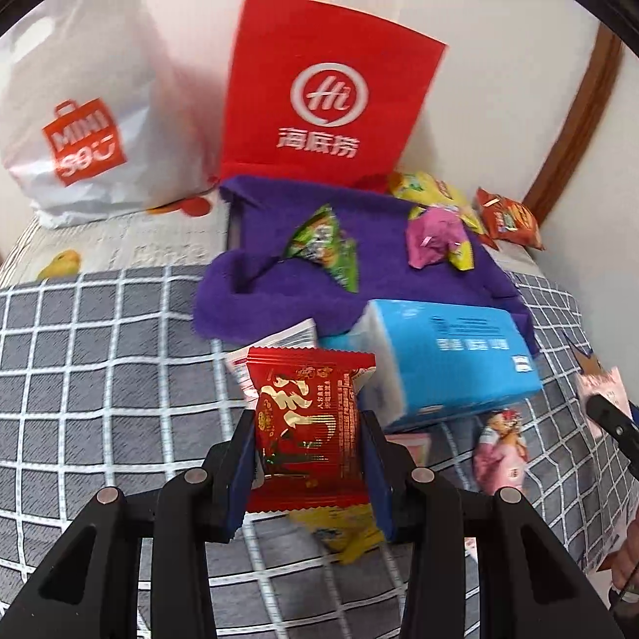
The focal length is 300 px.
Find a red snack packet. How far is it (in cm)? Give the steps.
Pixel: (306, 409)
Edge pixels: (255, 429), (358, 429)
Span in pixels = 358 − 255 = 103 px
True span ≈ 3.7 cm
Distance from the camera = focal length × true span / span in pixels = 300 × 3.7 / 103 = 10.8 cm
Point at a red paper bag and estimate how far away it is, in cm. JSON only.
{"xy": [328, 85], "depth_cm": 24.3}
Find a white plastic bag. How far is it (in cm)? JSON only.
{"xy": [98, 138], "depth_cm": 19.9}
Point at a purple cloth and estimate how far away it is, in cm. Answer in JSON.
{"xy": [240, 307], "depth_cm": 20.8}
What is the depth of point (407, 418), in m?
0.177
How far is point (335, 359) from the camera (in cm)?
12.2
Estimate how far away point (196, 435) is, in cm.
18.3
